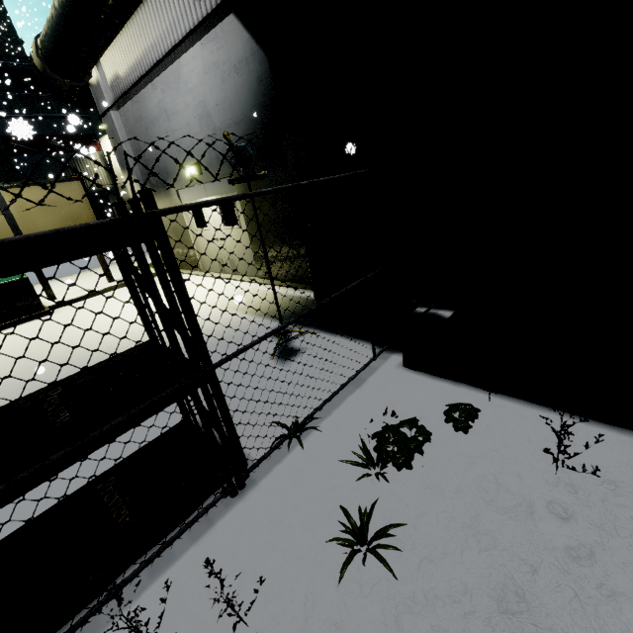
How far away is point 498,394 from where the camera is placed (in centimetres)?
300

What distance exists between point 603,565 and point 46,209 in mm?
17151

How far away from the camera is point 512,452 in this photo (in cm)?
241

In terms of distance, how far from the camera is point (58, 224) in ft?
42.0

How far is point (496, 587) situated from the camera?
1688 millimetres

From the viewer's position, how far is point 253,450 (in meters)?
2.88

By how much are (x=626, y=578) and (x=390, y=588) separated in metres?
1.22

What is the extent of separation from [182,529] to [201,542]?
0.16 m

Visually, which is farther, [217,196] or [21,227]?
[21,227]

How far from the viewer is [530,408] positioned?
278 centimetres

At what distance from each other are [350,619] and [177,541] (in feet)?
4.20

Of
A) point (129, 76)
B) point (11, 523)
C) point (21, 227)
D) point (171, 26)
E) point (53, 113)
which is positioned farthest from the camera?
point (53, 113)

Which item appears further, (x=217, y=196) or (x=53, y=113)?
(x=53, y=113)

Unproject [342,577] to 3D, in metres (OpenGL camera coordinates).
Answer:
(0.15, -1.46, -1.77)

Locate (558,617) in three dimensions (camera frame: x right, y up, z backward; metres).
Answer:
(1.18, -1.47, -1.55)

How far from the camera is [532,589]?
166 cm

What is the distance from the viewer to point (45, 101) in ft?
89.5

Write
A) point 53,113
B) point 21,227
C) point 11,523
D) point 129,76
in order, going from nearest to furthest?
point 11,523, point 129,76, point 21,227, point 53,113

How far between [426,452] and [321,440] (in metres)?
0.89

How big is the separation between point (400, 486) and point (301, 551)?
2.66 feet

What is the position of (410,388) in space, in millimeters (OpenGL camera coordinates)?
(981, -745, -3287)

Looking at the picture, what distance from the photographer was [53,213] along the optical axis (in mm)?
12625

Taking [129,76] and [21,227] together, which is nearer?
[129,76]
